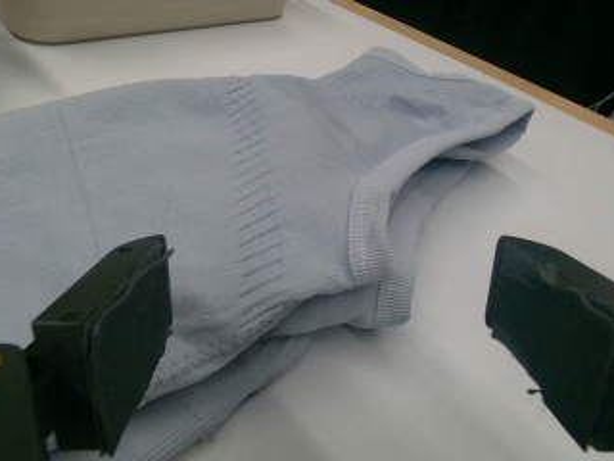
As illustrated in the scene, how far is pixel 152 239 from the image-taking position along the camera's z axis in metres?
0.092

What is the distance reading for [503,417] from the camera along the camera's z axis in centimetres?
15.2

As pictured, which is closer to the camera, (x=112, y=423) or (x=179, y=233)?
(x=112, y=423)

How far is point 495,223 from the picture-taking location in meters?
0.235

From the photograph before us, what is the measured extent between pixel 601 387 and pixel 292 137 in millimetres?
133

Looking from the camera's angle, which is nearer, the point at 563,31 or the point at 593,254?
the point at 593,254

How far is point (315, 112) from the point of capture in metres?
0.187

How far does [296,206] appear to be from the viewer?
147 mm

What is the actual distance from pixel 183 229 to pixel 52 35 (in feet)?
0.803

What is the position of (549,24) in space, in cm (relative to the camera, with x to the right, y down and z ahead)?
(87.7, -74.7, 153.1)

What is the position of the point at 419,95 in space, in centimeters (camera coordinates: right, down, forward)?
(6.8, -8.2, 25.6)

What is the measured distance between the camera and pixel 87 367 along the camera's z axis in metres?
0.060

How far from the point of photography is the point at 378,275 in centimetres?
13.3

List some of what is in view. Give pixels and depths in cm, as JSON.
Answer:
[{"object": "cloth", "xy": [175, 181], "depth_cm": 15.8}]

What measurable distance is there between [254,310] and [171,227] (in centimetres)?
4.5

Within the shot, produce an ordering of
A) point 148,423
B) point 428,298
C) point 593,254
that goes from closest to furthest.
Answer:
point 148,423 < point 428,298 < point 593,254

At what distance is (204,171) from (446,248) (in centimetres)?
12.6

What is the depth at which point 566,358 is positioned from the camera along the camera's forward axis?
7.4cm
